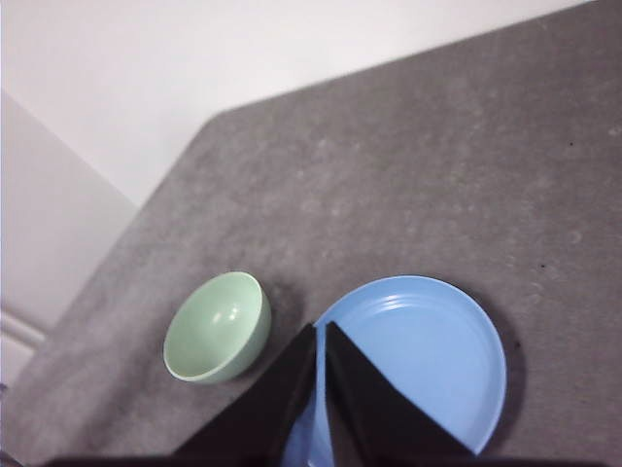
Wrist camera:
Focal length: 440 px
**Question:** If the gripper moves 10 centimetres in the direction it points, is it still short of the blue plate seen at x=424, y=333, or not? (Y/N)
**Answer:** Y

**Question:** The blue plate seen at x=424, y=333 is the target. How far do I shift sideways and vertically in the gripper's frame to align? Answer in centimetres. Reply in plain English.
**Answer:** In the tool frame, pointing the fingers straight at the blue plate seen at x=424, y=333 calls for a shift of 10 centimetres to the right and 17 centimetres down.

